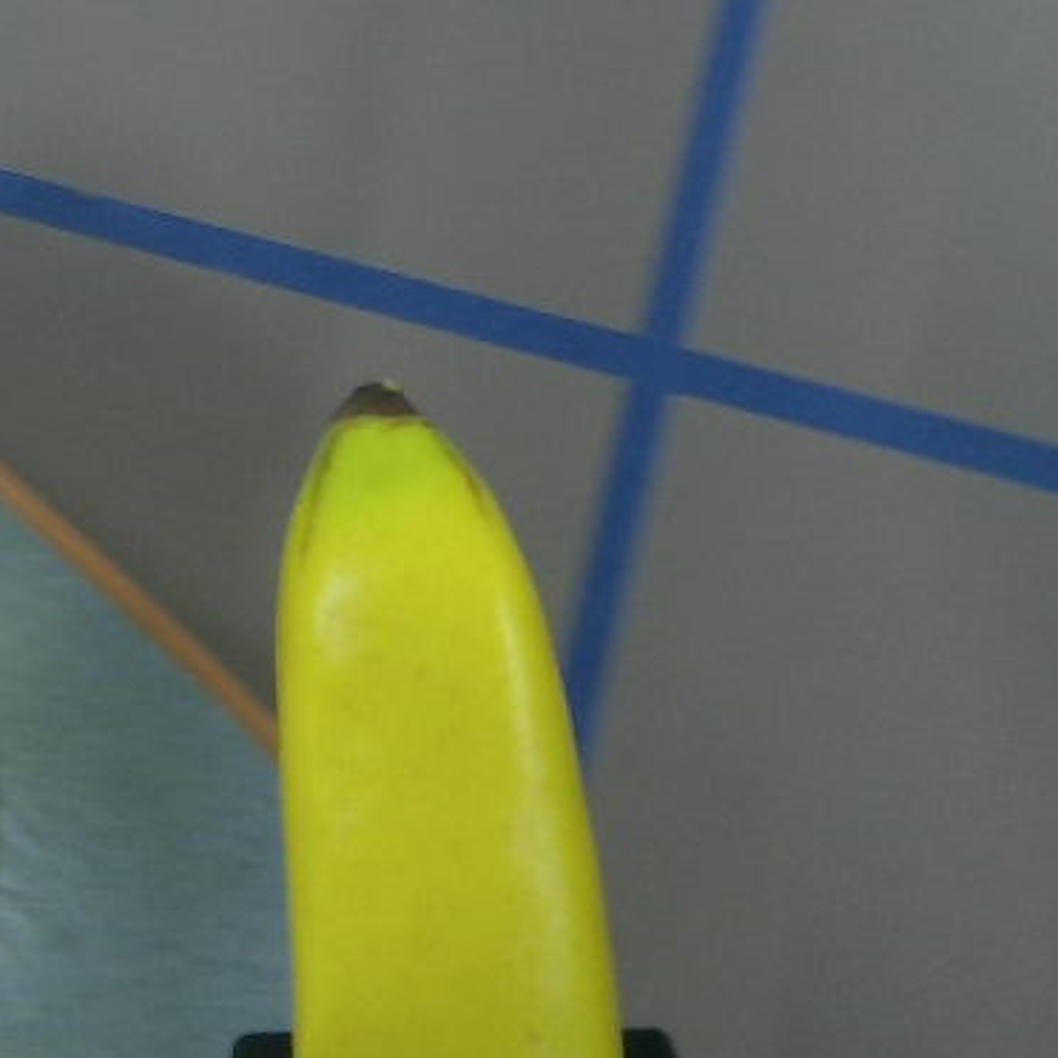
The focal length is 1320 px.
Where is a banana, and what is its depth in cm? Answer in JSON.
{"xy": [450, 942], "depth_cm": 14.0}
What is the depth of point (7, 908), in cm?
25.5
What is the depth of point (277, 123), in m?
0.307
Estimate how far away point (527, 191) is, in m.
0.299
